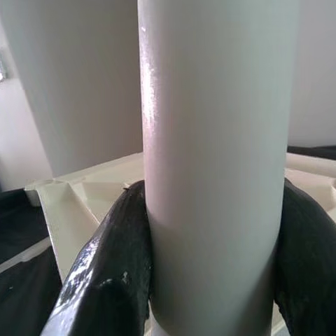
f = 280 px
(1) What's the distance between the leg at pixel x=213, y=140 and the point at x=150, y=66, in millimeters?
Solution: 22 millimeters
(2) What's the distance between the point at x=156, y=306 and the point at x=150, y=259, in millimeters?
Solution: 15 millimeters
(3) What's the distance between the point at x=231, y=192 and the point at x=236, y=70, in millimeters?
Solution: 25 millimeters
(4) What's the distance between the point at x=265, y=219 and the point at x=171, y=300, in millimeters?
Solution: 31 millimeters
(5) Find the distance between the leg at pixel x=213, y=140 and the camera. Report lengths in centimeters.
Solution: 5.9 centimeters
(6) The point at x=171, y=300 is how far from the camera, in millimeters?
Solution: 70 millimeters
